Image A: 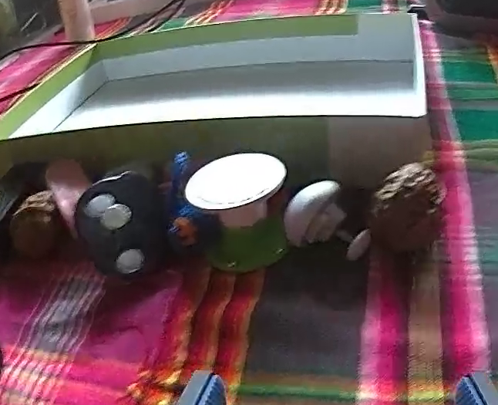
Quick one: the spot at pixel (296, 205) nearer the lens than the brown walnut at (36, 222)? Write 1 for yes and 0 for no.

1

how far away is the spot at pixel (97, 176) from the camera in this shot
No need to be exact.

Close to 24 centimetres.

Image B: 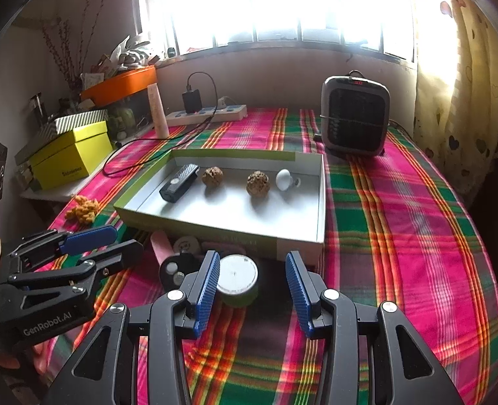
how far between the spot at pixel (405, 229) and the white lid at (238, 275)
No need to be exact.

About 20 centimetres.

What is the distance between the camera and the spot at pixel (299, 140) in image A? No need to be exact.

About 19 centimetres from the camera.

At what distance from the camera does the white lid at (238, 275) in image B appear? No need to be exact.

The depth is 14 centimetres.

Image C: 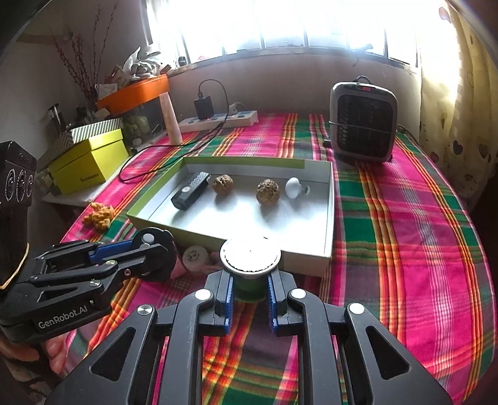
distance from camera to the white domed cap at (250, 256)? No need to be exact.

About 10 centimetres from the camera.

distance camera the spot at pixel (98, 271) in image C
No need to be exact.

That's 8 centimetres.

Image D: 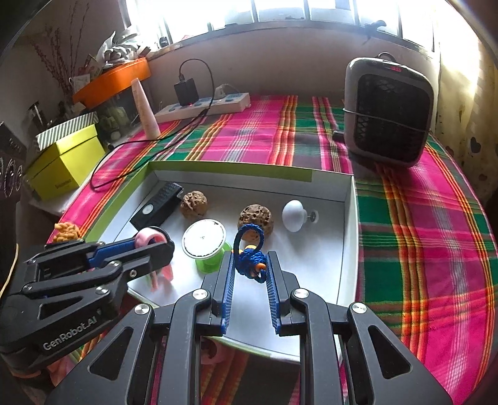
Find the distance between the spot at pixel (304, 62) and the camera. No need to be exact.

Estimated at 38 centimetres.

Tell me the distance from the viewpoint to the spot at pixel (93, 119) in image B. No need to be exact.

Depth: 39 centimetres.

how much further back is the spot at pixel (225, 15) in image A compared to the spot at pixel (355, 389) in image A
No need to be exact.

Looks like 34 centimetres.

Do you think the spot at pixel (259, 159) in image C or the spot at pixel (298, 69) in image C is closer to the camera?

Looks like the spot at pixel (259, 159) in image C.

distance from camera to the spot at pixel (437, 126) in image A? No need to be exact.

I'd say 23 centimetres.

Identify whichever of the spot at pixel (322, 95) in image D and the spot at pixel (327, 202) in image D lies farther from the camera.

The spot at pixel (322, 95) in image D, it's more distant.

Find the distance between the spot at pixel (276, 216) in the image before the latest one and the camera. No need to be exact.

It's 22 centimetres away.

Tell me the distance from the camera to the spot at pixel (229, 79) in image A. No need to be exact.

Its depth is about 31 centimetres.

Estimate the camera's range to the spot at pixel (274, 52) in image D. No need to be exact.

I'd say 38 centimetres.

